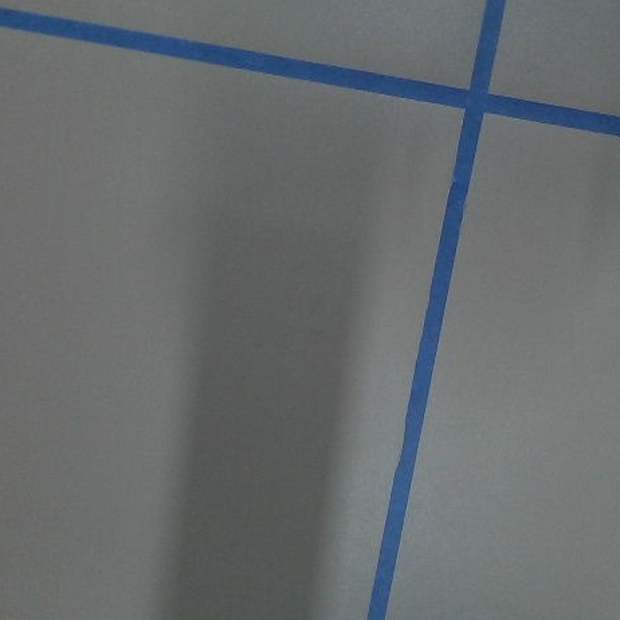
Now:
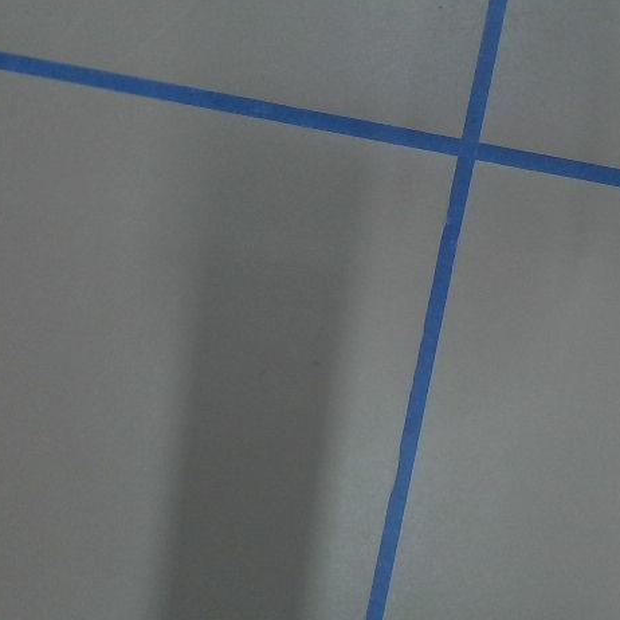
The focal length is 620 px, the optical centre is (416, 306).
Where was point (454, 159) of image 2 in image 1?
[461, 112]
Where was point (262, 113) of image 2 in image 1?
[255, 65]
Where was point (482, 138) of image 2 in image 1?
[491, 89]
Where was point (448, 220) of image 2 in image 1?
[456, 179]
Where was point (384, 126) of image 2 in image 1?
[386, 78]
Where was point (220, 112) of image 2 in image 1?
[211, 65]
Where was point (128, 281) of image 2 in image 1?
[119, 246]
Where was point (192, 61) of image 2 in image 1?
[181, 10]
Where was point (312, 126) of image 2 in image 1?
[308, 79]
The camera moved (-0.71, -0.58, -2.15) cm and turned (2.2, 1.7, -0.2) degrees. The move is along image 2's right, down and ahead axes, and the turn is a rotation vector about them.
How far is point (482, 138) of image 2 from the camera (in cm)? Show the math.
Match in image 1: (491, 89)
Lens distortion: small
Corrected for the turn = (491, 89) rotated by (-2.2, -1.7, 0.2) degrees = (472, 116)
Parallax in y = 116 - 138 = -22 px
Pixels from centre = 116 - 306 = -190 px
Depth = (focal length × move down - pixels from centre × move ahead) / parallax = (620 × (-0.58) - (-190) × (-2.15)) / (-22) = (-359.6 - 408.5) / (-22) = -768.1 / (-22) = 34.9 cm
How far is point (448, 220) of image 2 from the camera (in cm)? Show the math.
Match in image 1: (456, 179)
Lens distortion: small
Corrected for the turn = (456, 179) rotated by (-2.2, -1.7, 0.2) degrees = (438, 204)
Parallax in y = 204 - 220 = -16 px
Pixels from centre = 204 - 306 = -102 px
Depth = (focal length × move down - pixels from centre × move ahead) / parallax = (620 × (-0.58) - (-102) × (-2.15)) / (-16) = (-359.6 - 219.3) / (-16) = -578.9 / (-16) = 36.2 cm
